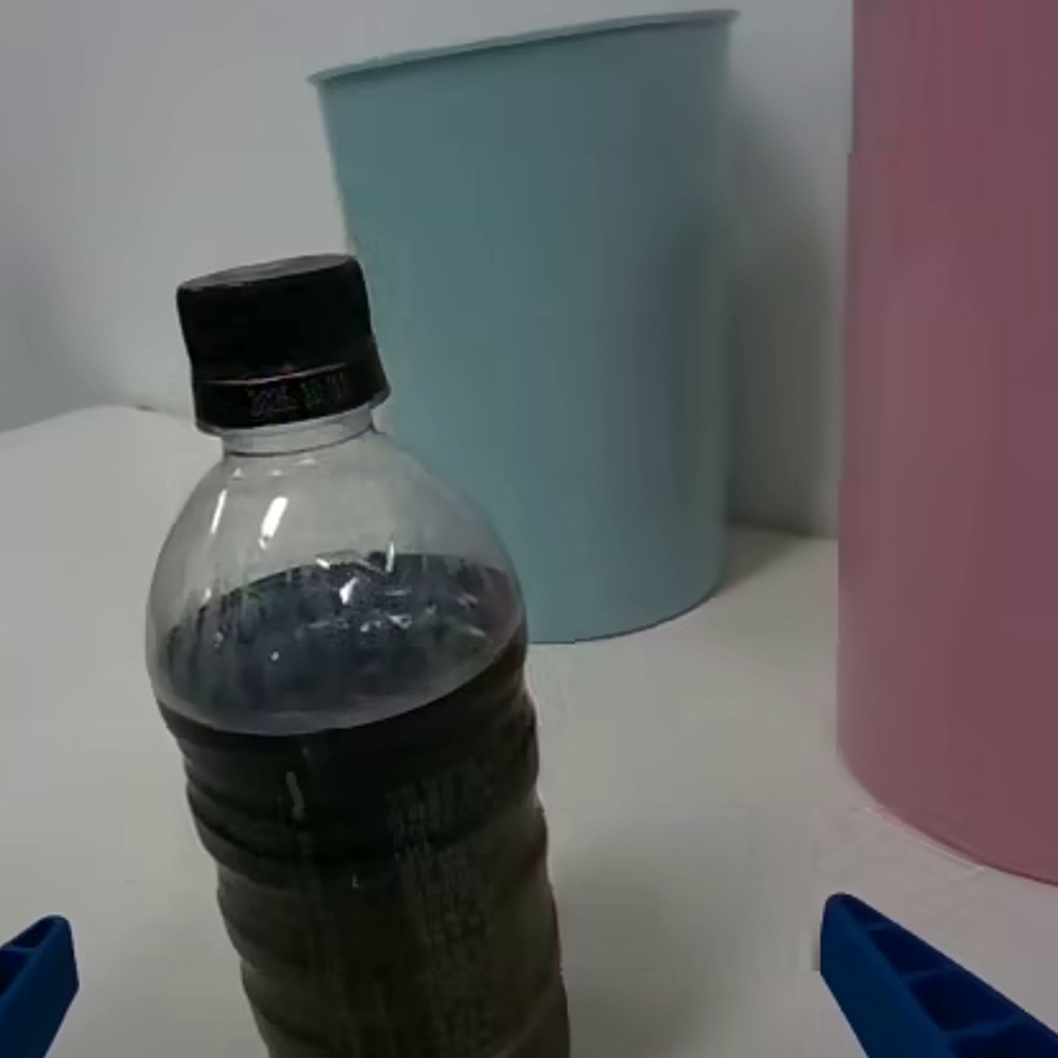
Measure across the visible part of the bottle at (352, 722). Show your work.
Actual size ≈ 6.1 cm
Edge pixels: (184, 765), (521, 681)
Size in pixels = √((521 − 184)² + (765 − 681)²) = 347 px
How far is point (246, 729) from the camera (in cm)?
15.9
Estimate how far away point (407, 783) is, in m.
0.164
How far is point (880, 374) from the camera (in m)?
0.250
